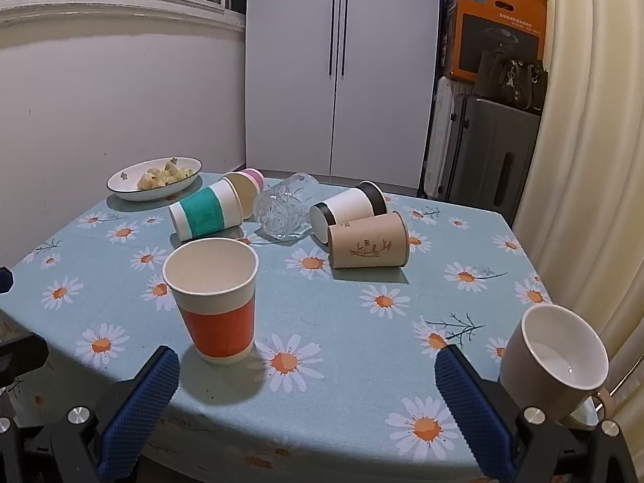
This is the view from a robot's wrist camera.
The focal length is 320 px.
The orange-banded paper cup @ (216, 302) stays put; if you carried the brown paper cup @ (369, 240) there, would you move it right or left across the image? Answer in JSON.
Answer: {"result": "left"}
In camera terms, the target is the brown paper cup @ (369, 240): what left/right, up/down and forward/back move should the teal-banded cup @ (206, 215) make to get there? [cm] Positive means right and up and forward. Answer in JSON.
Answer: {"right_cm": 20.3, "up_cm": -3.8, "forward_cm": -5.5}
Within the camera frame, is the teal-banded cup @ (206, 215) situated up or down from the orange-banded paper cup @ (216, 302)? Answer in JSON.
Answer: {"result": "up"}
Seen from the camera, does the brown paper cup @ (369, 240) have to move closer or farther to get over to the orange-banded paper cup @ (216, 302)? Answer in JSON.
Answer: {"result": "closer"}
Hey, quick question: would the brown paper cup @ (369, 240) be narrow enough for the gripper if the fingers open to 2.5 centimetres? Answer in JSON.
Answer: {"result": false}
